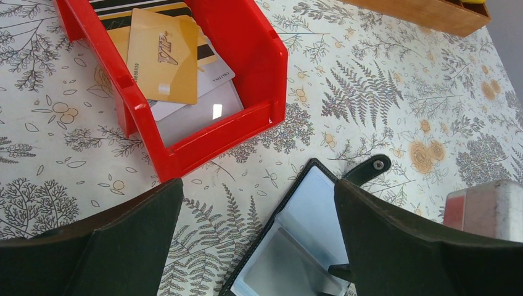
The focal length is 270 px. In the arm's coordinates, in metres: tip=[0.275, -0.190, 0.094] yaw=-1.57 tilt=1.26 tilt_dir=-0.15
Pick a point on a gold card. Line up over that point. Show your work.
Gold card: pixel (162, 55)
Where the gripper would land: (216, 205)
Gap right in the picture ≈ -0.060 m
Gap up in the picture ≈ 0.115 m
Picture right, in the arm's axes = (cos(yaw), sin(yaw)) = (cos(-1.57), sin(-1.57)) = (0.001, -1.000)
Picture up, in the arm's axes = (-sin(yaw), cos(yaw)) = (1.000, 0.001)
Move = gap right × picture right + gap up × picture up = -0.060 × (0.001, -1.000) + 0.115 × (1.000, 0.001) = (0.115, 0.060) m
Goal = tip + move = (0.275, -0.190) + (0.115, 0.060) = (0.390, -0.130) m
Distance to move = √(0.115² + 0.060²) = 0.130 m
Already lined up (within 0.02 m)? 0.130 ≥ 0.02, so no
